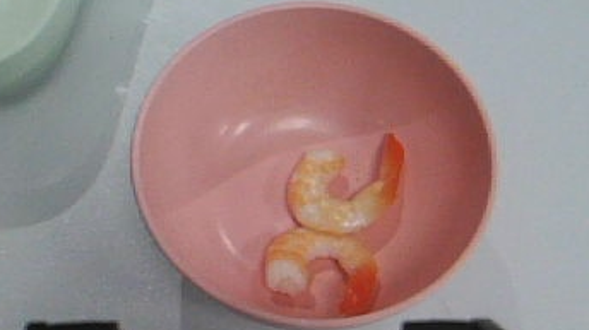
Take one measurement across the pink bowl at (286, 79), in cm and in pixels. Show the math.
True span ≈ 13.4 cm
Opposite edges: (132, 165), (493, 165)
Span in pixels = 493 - 132 = 361 px
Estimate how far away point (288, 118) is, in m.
0.363
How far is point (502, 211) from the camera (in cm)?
36.0
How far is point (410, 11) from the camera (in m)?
0.411
